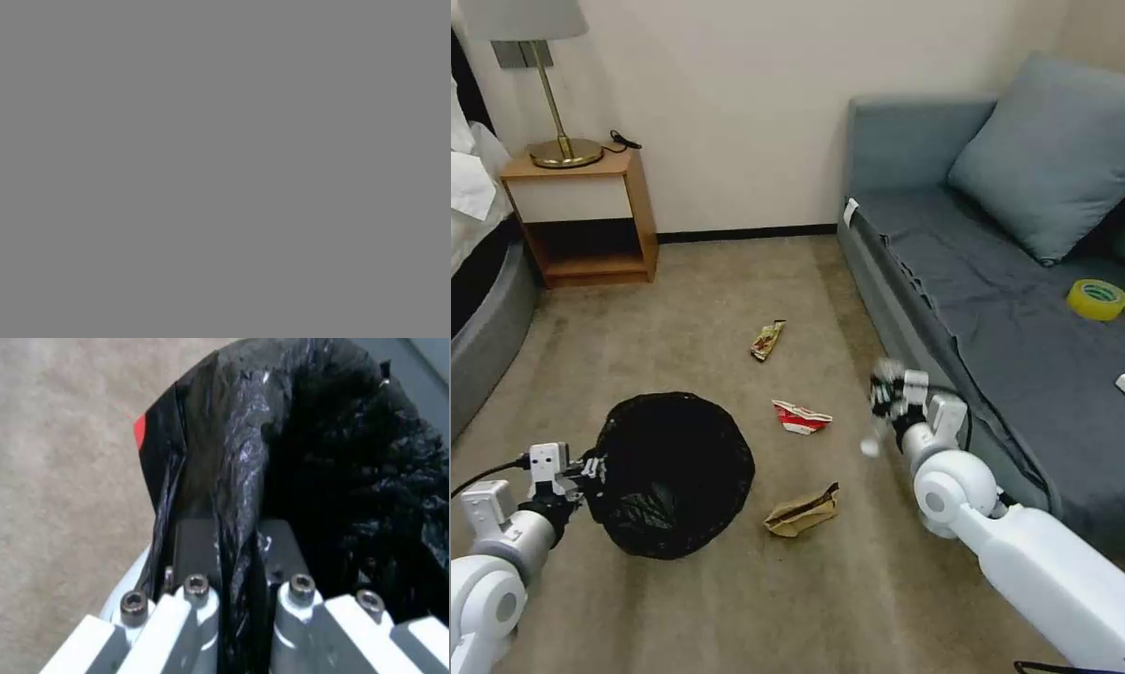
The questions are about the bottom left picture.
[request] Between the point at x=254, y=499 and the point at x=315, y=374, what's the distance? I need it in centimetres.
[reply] Approximately 8.0 centimetres
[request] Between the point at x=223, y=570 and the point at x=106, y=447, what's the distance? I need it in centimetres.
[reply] Approximately 54.8 centimetres
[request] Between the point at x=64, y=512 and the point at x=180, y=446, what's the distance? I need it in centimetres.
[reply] Approximately 41.6 centimetres
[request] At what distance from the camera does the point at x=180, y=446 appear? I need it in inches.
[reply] Approximately 6.1 inches
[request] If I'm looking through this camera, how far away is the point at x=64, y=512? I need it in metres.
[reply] Approximately 0.493 metres
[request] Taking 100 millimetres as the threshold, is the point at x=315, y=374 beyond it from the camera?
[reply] Yes
